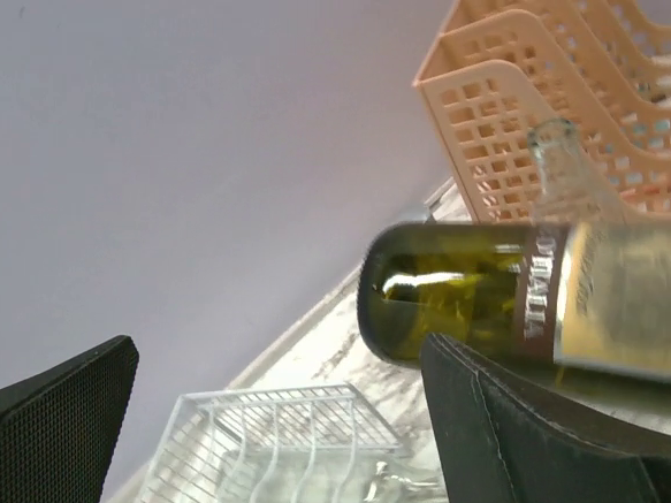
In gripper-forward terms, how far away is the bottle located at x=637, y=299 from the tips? 1.8 cm
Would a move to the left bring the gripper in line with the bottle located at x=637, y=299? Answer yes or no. no
